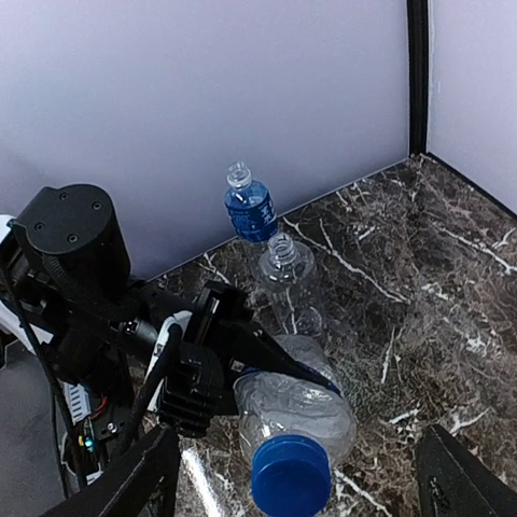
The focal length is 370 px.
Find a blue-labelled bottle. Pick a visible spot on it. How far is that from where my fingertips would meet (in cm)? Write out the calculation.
Where the fingertips would meet: at (299, 446), depth ≈ 9.4 cm
Blue-labelled bottle: at (249, 204), depth ≈ 48.1 cm
Ahead = object depth - fingertip depth = 48.1 - 9.4 = 38.7 cm
Right of the fingertips ≈ -6.5 cm
Down from the fingertips ≈ -12.5 cm
Total distance = √(ahead² + right² + down²) = √(38.7² + (-6.5)² + (-12.5)²) = 41.2 cm
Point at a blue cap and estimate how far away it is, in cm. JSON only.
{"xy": [292, 478], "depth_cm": 12.2}
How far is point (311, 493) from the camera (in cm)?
12.1
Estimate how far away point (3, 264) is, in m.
0.228
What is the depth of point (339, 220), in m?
0.663
